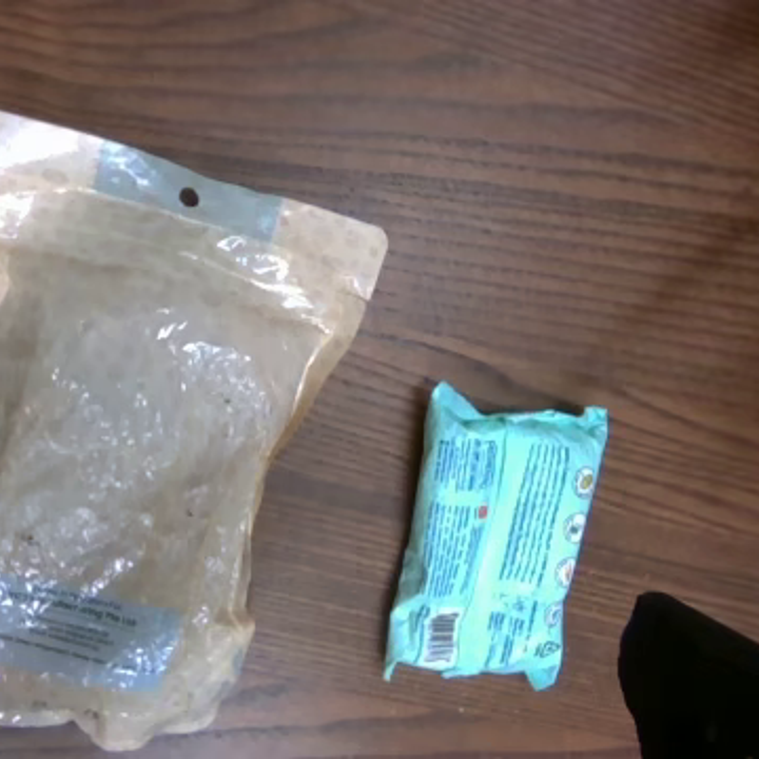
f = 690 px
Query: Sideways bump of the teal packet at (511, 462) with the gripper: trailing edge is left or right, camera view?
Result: left
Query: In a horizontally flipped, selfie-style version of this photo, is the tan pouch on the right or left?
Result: right
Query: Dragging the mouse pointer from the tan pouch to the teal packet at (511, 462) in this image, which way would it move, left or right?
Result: right
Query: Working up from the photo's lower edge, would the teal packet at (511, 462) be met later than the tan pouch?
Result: no
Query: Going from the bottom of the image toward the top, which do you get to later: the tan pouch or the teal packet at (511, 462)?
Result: the tan pouch
